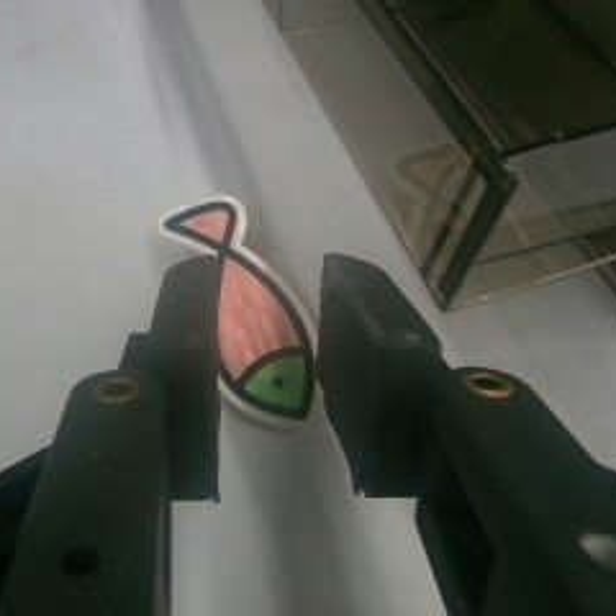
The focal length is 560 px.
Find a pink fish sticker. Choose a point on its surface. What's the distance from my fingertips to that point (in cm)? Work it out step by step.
Where the fingertips would meet: pixel (274, 340), depth ≈ 11.2 cm
Pink fish sticker: pixel (265, 327), depth ≈ 11.9 cm
Ahead = object depth − fingertip depth = 11.9 − 11.2 = 0.7 cm
Right of the fingertips ≈ -0.1 cm
Down from the fingertips ≈ -0.2 cm
Distance = √(ahead² + right² + down²) = √(0.7² + (-0.1)² + (-0.2)²) = 0.7 cm
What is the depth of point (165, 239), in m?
0.14
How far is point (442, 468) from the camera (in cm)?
7.1
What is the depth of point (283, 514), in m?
0.11
